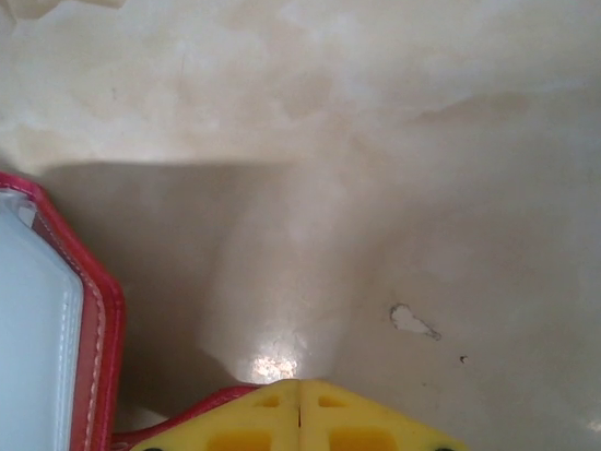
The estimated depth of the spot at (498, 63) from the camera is 8.6 cm.
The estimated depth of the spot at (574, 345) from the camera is 8.7 cm.
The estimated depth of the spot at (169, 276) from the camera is 11.3 cm.
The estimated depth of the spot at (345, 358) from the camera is 10.1 cm.
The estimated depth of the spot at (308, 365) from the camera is 10.4 cm.
